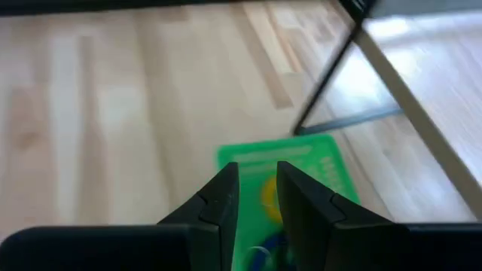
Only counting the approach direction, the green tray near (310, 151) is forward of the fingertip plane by 12.3 centimetres.
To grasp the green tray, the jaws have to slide right.
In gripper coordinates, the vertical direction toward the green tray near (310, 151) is down.
